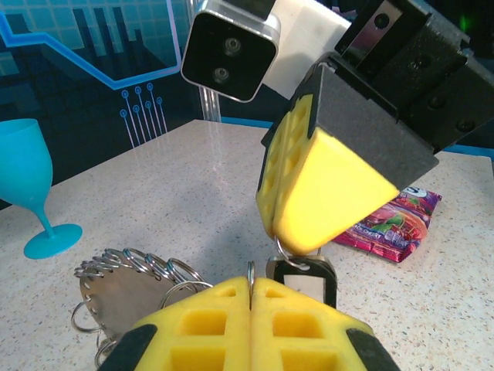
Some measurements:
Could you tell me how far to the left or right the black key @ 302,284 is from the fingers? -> 1.7 cm right
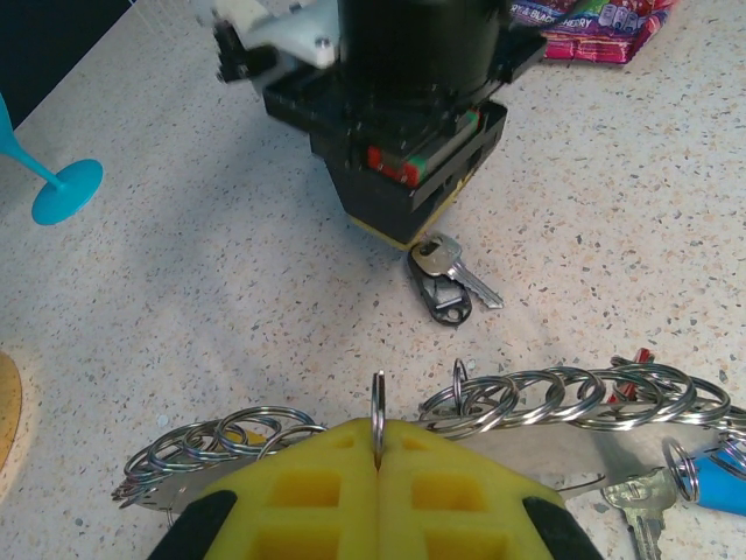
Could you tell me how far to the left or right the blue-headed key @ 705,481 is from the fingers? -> 11.7 cm right
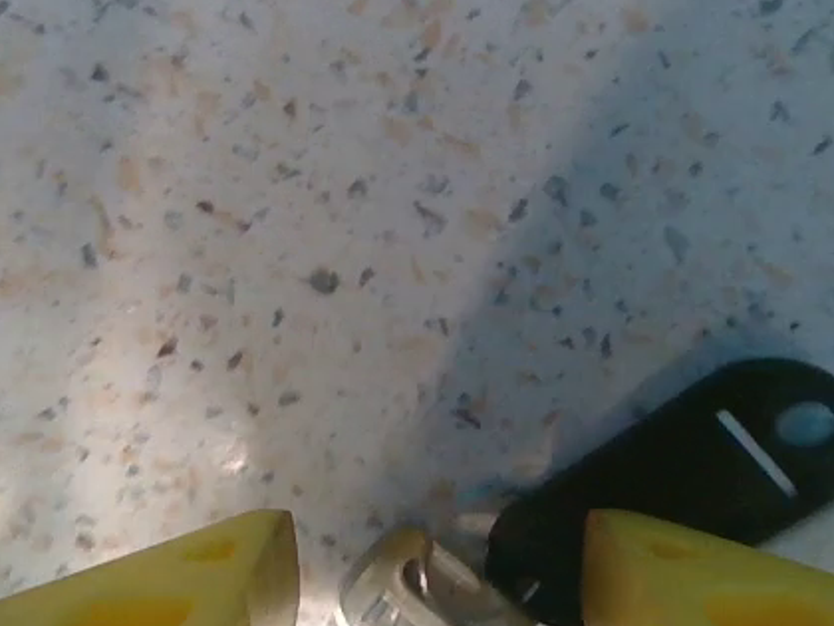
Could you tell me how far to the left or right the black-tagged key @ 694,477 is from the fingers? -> 2.9 cm right
